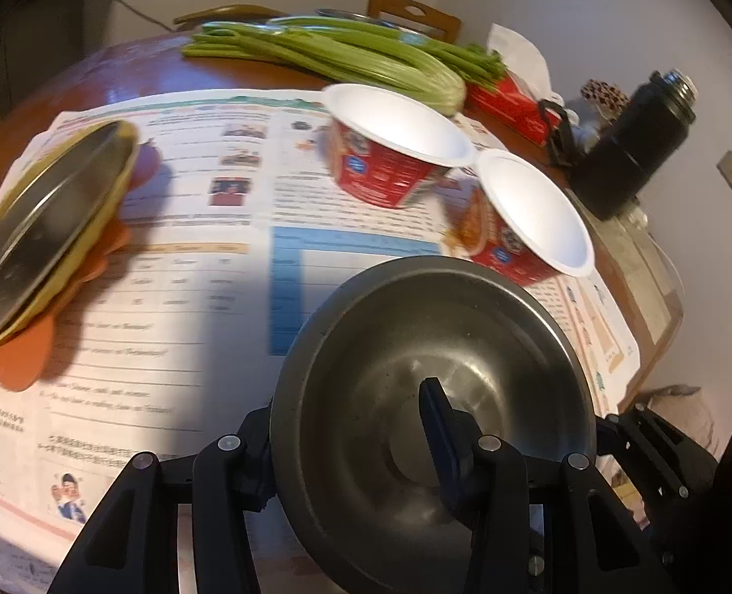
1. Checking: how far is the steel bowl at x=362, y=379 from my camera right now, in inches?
4.7 inches
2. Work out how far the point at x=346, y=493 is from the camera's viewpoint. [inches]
3.9 inches
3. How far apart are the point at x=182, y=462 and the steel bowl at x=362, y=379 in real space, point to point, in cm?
7.5 centimeters
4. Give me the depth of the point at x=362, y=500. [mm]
100 millimeters
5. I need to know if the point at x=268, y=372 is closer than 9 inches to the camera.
yes
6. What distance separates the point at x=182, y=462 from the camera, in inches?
2.6 inches
